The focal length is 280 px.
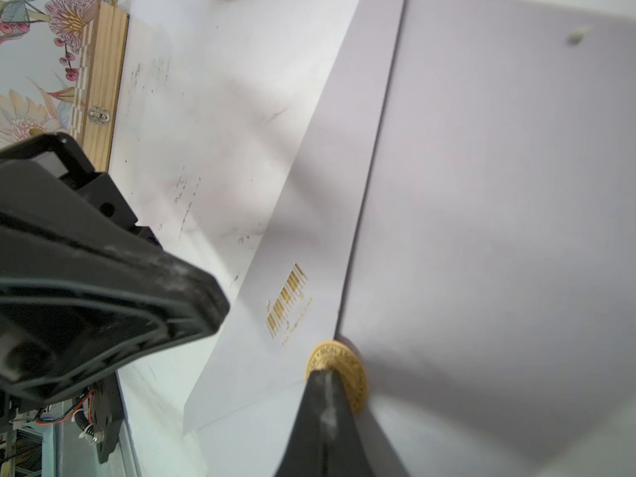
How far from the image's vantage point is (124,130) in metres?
0.322

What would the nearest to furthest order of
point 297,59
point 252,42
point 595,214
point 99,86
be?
1. point 595,214
2. point 297,59
3. point 252,42
4. point 99,86

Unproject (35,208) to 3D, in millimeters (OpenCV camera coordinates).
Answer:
(-76, -7, 75)

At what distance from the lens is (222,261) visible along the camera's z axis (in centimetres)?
15.7

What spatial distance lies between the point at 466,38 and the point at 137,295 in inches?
4.14

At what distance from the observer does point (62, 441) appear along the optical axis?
49.8 cm

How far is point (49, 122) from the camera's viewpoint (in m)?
0.455

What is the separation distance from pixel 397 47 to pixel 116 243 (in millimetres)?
99

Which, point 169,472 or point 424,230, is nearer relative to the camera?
point 424,230

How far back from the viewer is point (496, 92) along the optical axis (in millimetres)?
67

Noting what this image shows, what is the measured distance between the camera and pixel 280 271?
0.123m

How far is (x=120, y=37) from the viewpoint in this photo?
0.334m

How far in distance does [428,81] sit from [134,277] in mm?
94

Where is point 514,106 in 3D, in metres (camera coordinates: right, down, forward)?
(0.048, -0.030, 0.065)

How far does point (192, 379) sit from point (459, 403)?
0.527ft

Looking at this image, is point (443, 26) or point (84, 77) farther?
point (84, 77)

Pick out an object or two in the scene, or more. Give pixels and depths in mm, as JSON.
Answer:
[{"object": "gold seal", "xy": [350, 361], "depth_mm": 94}]

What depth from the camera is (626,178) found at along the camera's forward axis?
0.172 feet
